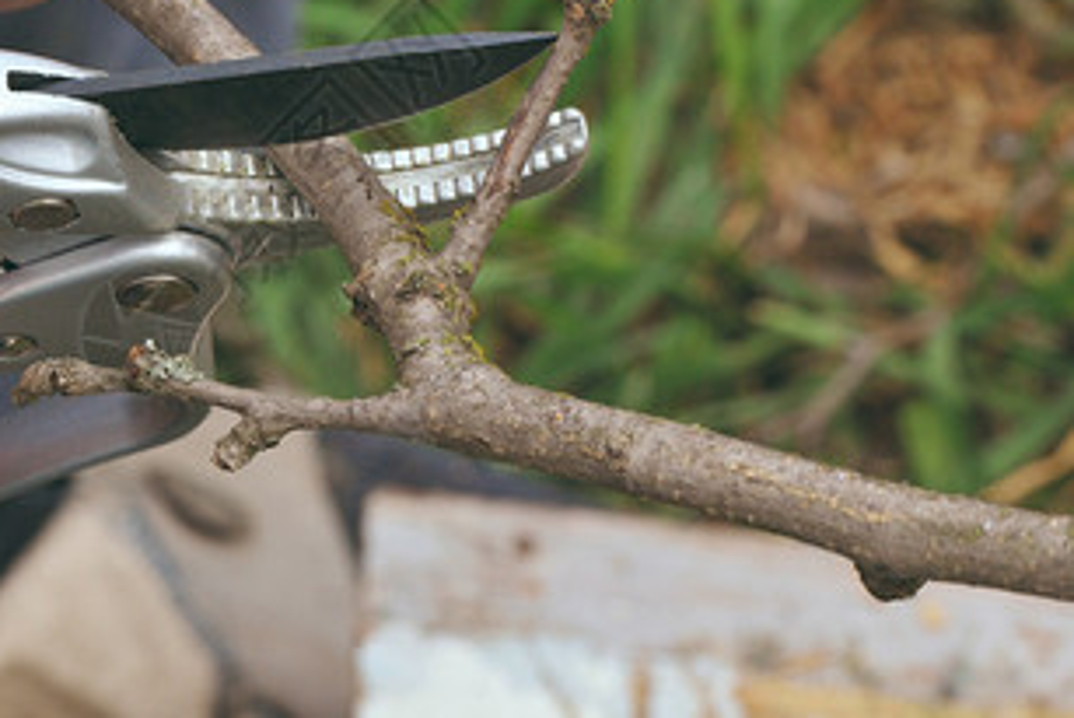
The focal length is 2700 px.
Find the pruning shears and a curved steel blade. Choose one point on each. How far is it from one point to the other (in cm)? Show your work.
Pruning shears: pixel (43, 204), depth ~ 39.1 cm
Curved steel blade: pixel (299, 89), depth ~ 38.2 cm
Offset in the image plane ~ 4.0 cm
Depth offset = 39.1 - 38.2 = 0.9 cm
Straight-line distance = sqrt(offset in the image plane**2 + depth offset**2) = sqrt(4.0**2 + 0.9**2) = 4.1 cm
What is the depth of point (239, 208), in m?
0.408
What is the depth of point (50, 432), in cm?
47.6
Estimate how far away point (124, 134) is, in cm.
39.3
